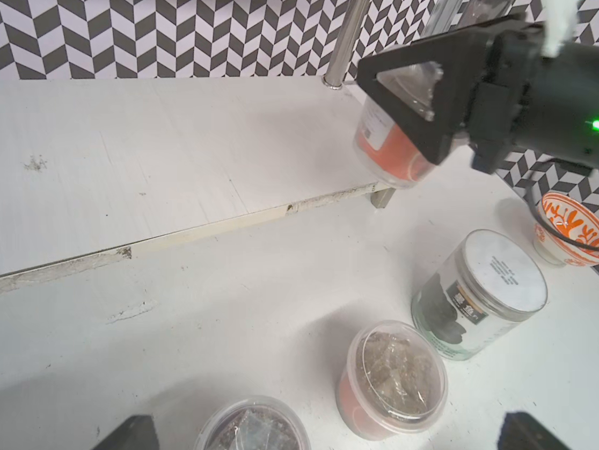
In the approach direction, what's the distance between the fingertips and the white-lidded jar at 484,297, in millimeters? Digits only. 182
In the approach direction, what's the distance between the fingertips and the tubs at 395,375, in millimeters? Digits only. 129
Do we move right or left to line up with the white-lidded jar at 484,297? right
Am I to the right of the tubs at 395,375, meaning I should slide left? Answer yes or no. no
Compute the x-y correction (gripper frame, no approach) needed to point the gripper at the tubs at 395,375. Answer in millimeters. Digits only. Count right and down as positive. 62, 131
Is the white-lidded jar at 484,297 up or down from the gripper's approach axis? down
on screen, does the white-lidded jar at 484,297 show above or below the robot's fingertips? above
